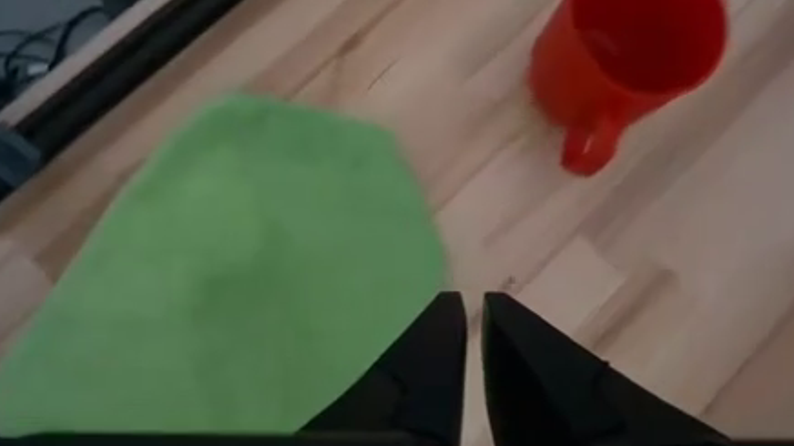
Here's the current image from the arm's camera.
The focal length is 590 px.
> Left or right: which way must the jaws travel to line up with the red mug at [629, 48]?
Right.
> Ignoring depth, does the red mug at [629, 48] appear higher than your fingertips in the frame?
Yes.
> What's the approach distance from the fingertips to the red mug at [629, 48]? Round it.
29 centimeters.
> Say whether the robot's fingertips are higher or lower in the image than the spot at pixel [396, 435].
Higher.
